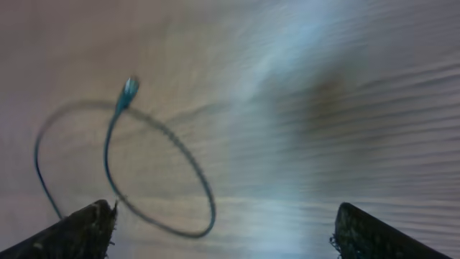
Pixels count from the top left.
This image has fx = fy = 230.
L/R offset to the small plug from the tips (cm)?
12.0 left
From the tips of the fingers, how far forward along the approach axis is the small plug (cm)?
21.2
